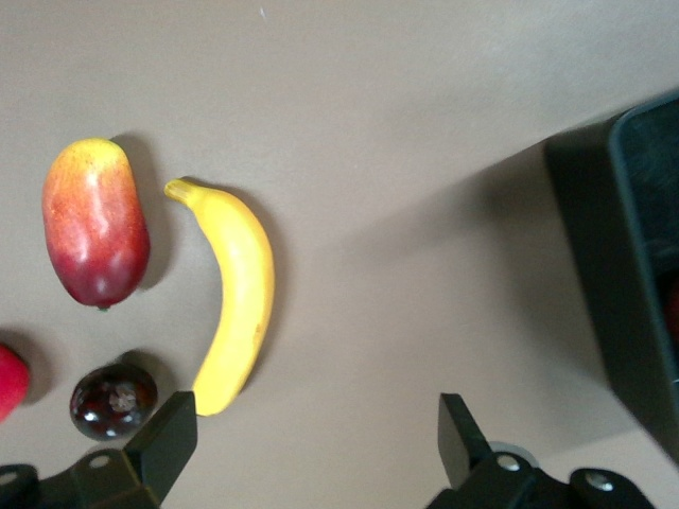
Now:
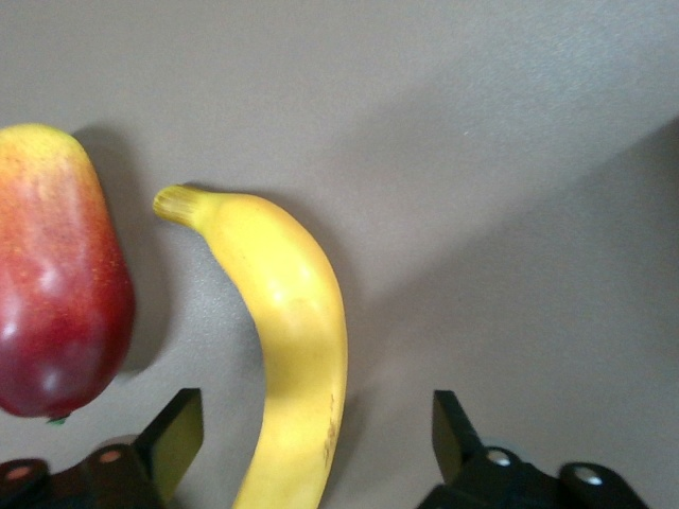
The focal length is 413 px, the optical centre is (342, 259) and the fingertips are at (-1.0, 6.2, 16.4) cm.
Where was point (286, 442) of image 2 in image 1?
[232, 332]
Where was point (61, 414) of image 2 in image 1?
[105, 306]
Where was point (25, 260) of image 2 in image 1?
[95, 220]
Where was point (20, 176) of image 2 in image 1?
[92, 172]
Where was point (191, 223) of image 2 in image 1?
[186, 204]
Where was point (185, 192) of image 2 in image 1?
[184, 185]
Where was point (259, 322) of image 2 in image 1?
[222, 266]
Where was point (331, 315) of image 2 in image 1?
[262, 265]
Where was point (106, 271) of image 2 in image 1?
[136, 228]
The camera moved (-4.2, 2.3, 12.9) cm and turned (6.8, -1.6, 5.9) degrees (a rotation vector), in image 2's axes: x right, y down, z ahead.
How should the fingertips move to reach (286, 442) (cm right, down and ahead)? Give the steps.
Match in image 1: (232, 332)
Lens distortion: small
With the camera's turn undone = (232, 332) rotated by (-6.8, 1.6, -5.9) degrees = (252, 394)
Shift in y = 394 - 442 = -48 px
Pixels from centre = 394 - 259 = 135 px
Depth = (focal length * move down - pixels from centre * move ahead) / shift = (413 * 2.3 - 135 * 12.9) / (-48) = (949.9 - 1741.5) / (-48) = -791.6 / (-48) = 16.5 cm
Right of the camera = (x - centre x) * depth / focal length = (286 - 342) * 16.5 / 413 = -2.2 cm
Down from the camera = (y - centre y) * depth / focal length = (442 - 259) * 16.5 / 413 = 7.3 cm
From the fingertips = (right, down, depth) - fingertips = (-2.2, 7.3, 16.5) - (-1.0, 6.2, 16.4) = (-1.2, 1.1, 0.1) cm
Between the fingers? maybe
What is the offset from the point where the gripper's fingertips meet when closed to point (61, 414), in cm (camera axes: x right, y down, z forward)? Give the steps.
Match in image 1: (105, 306)
Lens distortion: small
With the camera's turn undone = (105, 306) rotated by (-6.8, 1.6, -5.9) degrees = (123, 379)
Shift in x = 123 - 61 = 62 px
Pixels from centre = 123 - 342 = -219 px
Depth = (focal length * move right - pixels from centre * move ahead) / shift = (413 * (-4.2) - (-219) * 12.9) / 62 = (-1734.6 - (-2825.1)) / 62 = 1090.5 / 62 = 17.6 cm
Right of the camera: about -12.1 cm
Down from the camera: about 6.7 cm
From the fingertips = (right, down, depth) - fingertips = (-12.1, 6.7, 17.6) - (-1.0, 6.2, 16.4) = (-11.1, 0.5, 1.2) cm
Between the fingers? no
